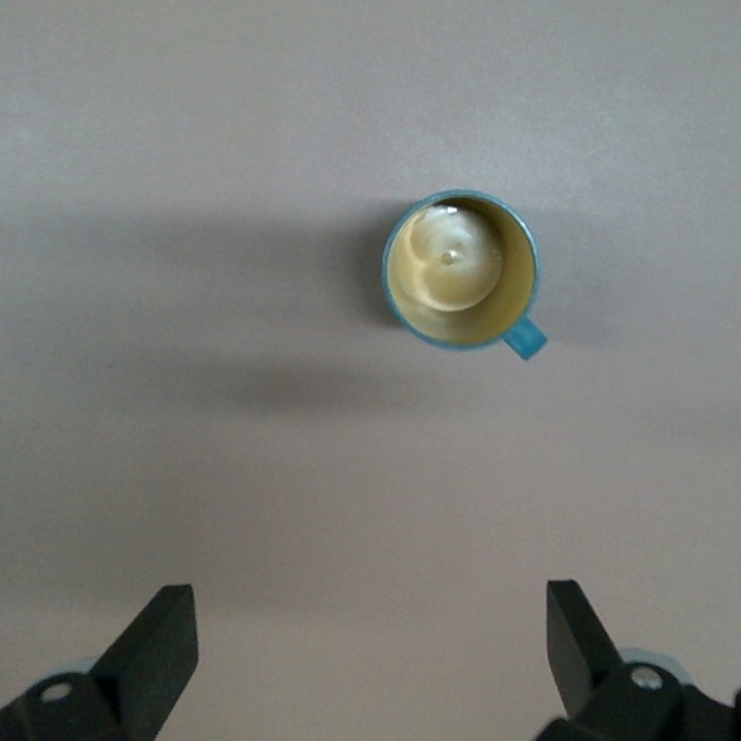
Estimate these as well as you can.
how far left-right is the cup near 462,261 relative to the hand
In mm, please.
Approximately 46 mm to the right.
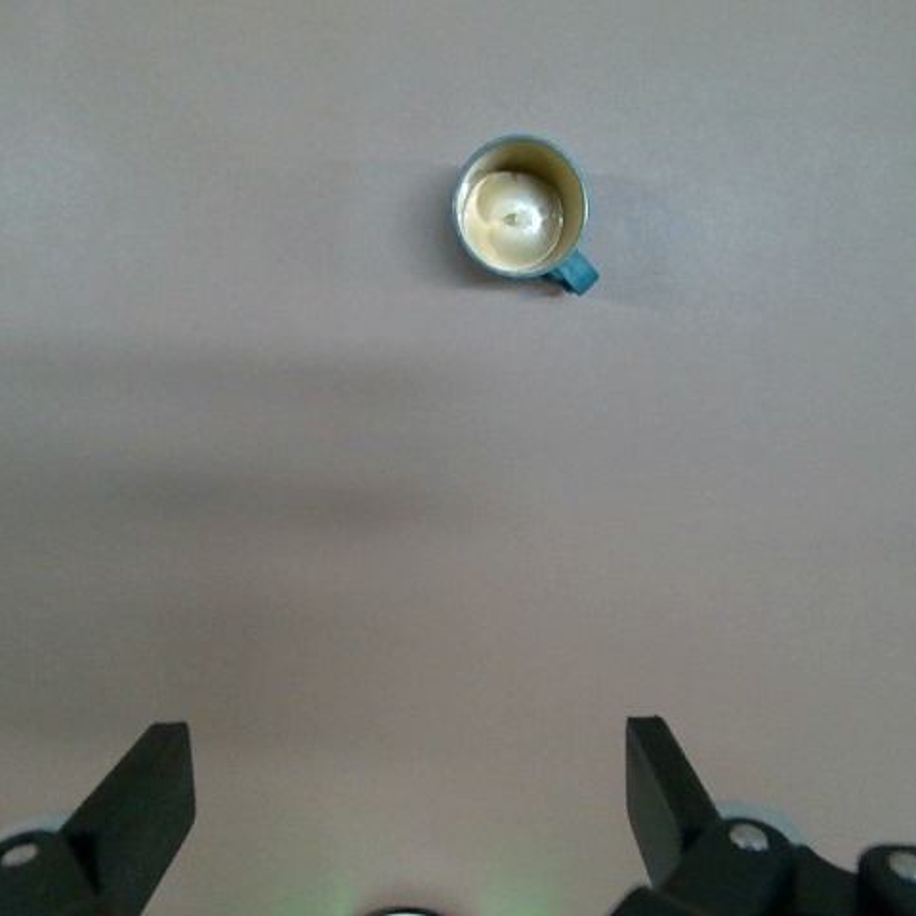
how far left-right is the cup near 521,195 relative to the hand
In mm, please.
Approximately 58 mm to the right.
